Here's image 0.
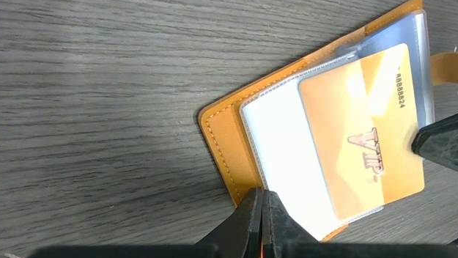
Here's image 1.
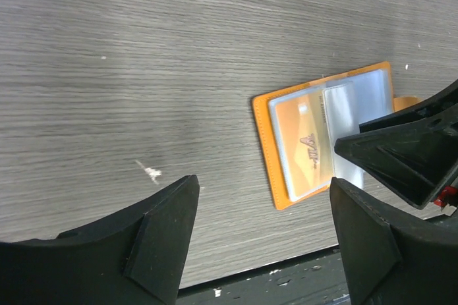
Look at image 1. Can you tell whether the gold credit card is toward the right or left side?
right
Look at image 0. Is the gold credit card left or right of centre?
right
